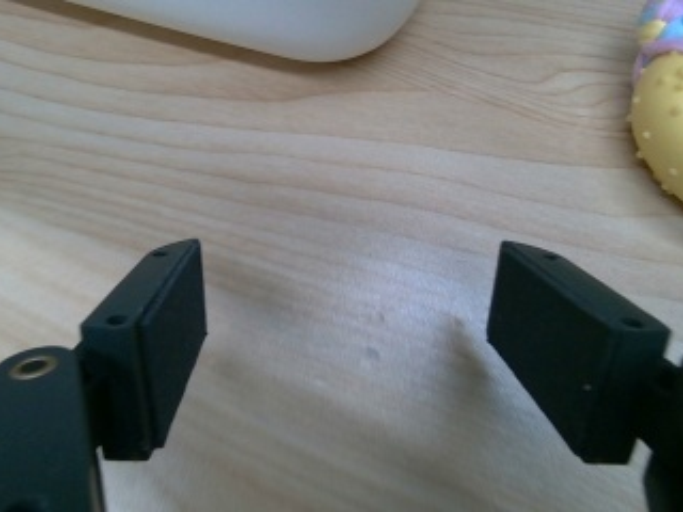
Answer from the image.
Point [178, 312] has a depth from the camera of 8 centimetres.
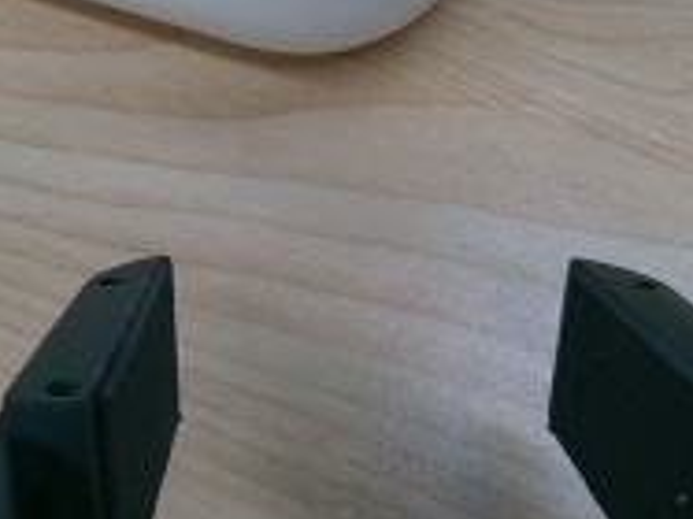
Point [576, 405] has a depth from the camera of 10 centimetres.
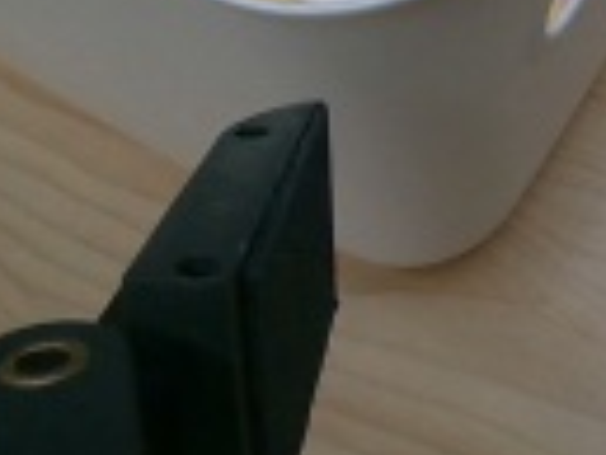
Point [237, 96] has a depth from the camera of 20 centimetres.
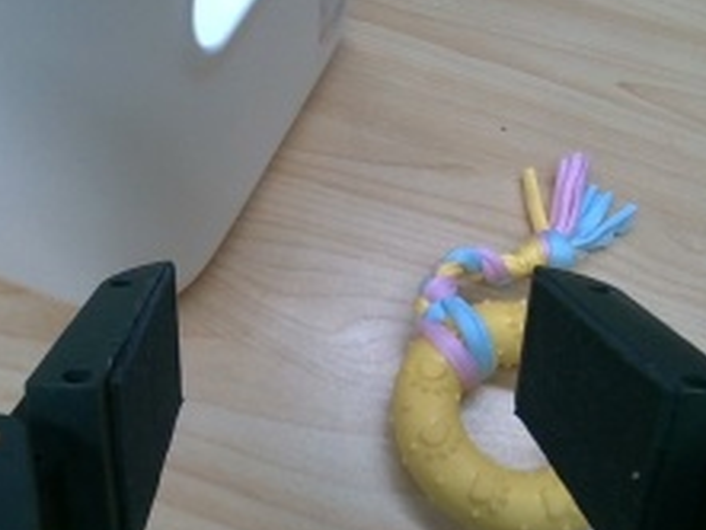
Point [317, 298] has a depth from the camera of 23 centimetres.
